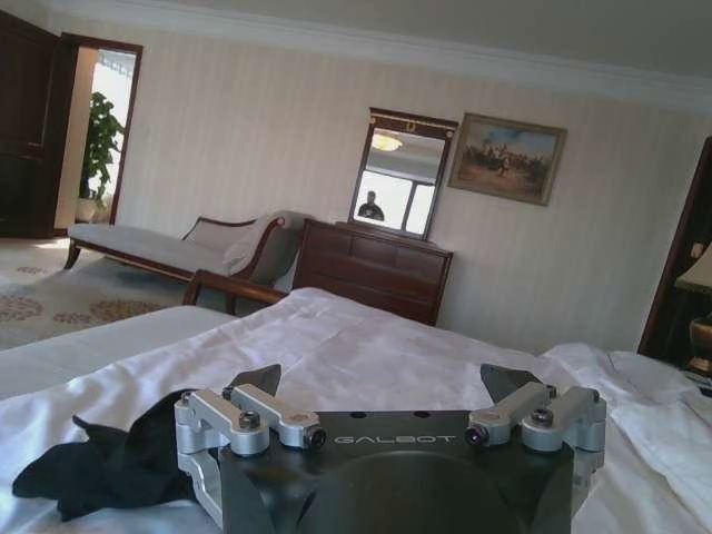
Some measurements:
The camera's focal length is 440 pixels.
How far from the camera would you say the point at <672, 79> is, in feet? No need to be exact.
Answer: The depth is 10 ft.
Let me know the depth of the point at <88, 339>. Report lengths in feet. No need to be exact.
Answer: Somewhere near 4 ft.
Is the point at <674, 293> less than 5.1 ft away from where the picture was taken? (yes/no)
Answer: No.
How far from the camera would you say the point at <326, 22> is, in feet? No need to be exact.
Answer: 12 ft or so.
The point at <363, 318> is how far from the camera, in feet? No need to be exact.
Answer: About 5 ft from the camera.
what depth is the point at <640, 20> at
Report lengths in feet. No need to be exact.
Answer: The camera is 9 ft from the point at <640, 20>.
Checking: how far is the point at <423, 223> from my camera right now, in feet? No need to be exact.
Answer: 12 ft, roughly.
is the camera less than 1 ft away from the black T-shirt seen at <100, 473>
(yes/no)
Answer: No.
